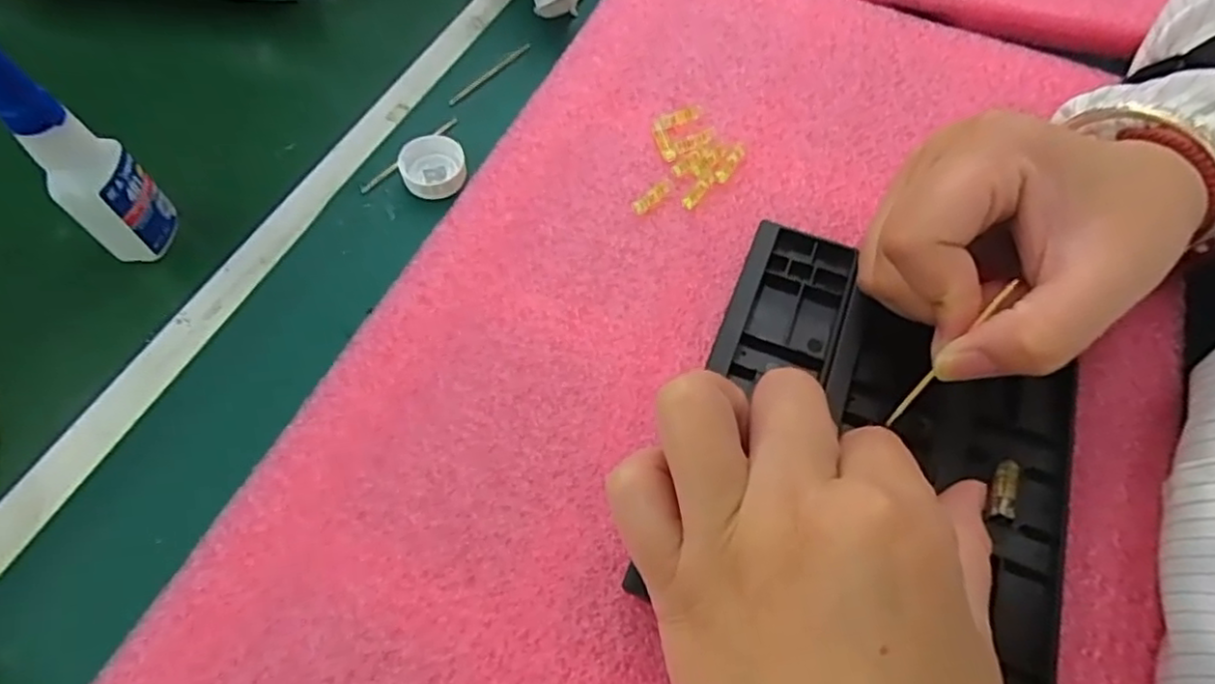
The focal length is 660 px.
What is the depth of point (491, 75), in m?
0.356
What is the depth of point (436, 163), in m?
0.315
